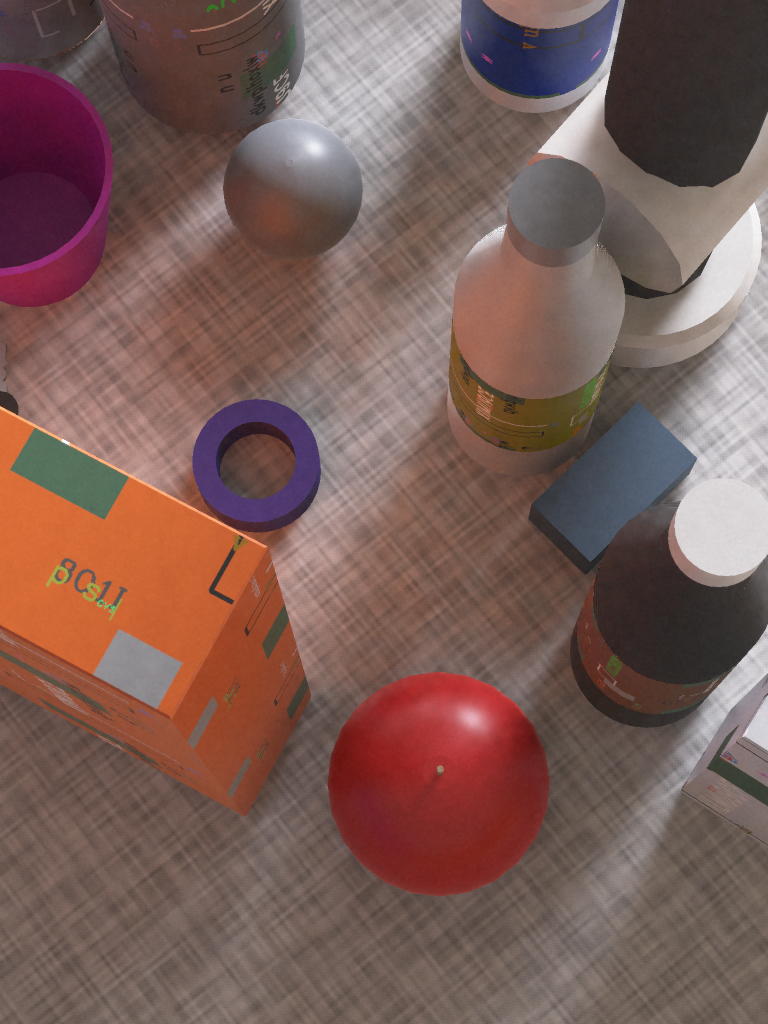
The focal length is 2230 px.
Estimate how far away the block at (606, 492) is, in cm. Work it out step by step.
Real size ≈ 6.4 cm
Endpoints: (554, 543), (669, 431)
Apparent size = √((669 - 554)² + (543 - 431)²) = 161 px
Distance = focal length · real size / apparent size = 2230 · 6.4 / 161 = 88.6 cm
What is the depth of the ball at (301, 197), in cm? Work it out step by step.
Real size ≈ 5.6 cm
Endpoints: (243, 139), (342, 238)
Apparent size = √((342 - 243)² + (238 - 139)²) = 140 px
Distance = focal length · real size / apparent size = 2230 · 5.6 / 140 = 89.2 cm
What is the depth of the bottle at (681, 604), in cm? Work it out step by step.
Real size ≈ 5.9 cm
Endpoints: (612, 541), (741, 658)
Apparent size = √((741 - 612)² + (658 - 541)²) = 174 px
Distance = focal length · real size / apparent size = 2230 · 5.9 / 174 = 75.6 cm
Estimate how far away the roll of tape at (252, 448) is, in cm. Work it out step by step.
Real size ≈ 5.3 cm
Endpoints: (239, 402), (275, 529)
Apparent size = √((275 - 239)² + (529 - 402)²) = 132 px
Distance = focal length · real size / apparent size = 2230 · 5.3 / 132 = 89.5 cm
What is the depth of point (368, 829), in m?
0.815
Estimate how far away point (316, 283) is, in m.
0.929
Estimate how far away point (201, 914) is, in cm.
87.2
